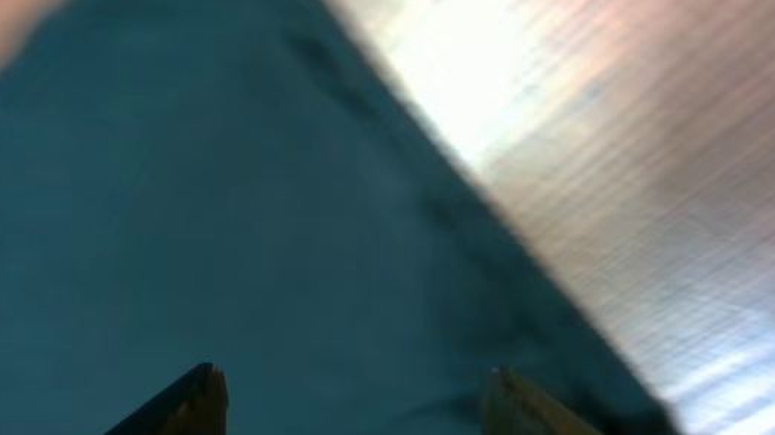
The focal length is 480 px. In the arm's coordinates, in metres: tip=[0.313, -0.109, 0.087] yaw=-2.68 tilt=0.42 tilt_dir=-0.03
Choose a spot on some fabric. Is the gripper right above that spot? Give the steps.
Fabric: pixel (197, 206)
Where the gripper would land: (447, 251)
Error right in the image ~ -0.117 m
Error up in the image ~ 0.008 m
Image right, in the arm's axes = (cos(yaw), sin(yaw)) = (cos(-2.68), sin(-2.68)) = (-0.895, -0.445)
Image up, in the arm's axes = (-sin(yaw), cos(yaw)) = (0.445, -0.895)
Move = error right * image right + error up * image up = -0.117 * (-0.895, -0.445) + 0.008 * (0.445, -0.895) = (0.108, 0.045) m
New position = tip + move = (0.313, -0.109) + (0.108, 0.045) = (0.421, -0.064) m
Distance to move = sqrt(0.108**2 + 0.045**2) = 0.117 m
Lined up (within 0.02 m)? 0.117 >= 0.02, so no
